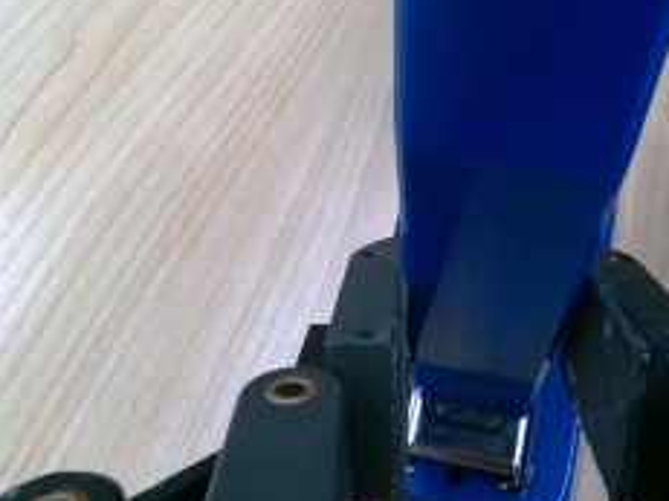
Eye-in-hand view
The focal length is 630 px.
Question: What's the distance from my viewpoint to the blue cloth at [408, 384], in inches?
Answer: Not visible

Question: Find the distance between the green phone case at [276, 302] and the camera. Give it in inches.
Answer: No green phone case in this image

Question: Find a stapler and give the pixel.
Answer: [522, 111]

